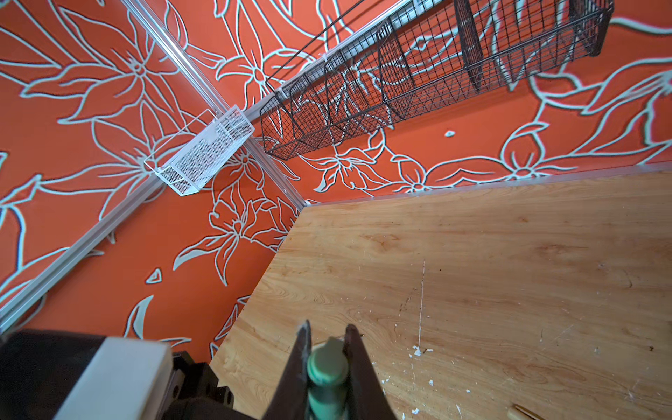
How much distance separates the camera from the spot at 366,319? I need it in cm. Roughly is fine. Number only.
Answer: 50
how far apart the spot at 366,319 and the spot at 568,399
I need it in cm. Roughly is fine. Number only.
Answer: 30
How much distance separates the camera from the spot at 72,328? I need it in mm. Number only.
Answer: 516
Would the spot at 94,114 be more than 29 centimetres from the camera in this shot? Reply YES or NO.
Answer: YES
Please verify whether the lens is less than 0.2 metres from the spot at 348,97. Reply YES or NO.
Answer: NO
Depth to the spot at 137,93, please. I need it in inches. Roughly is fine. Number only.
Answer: 25
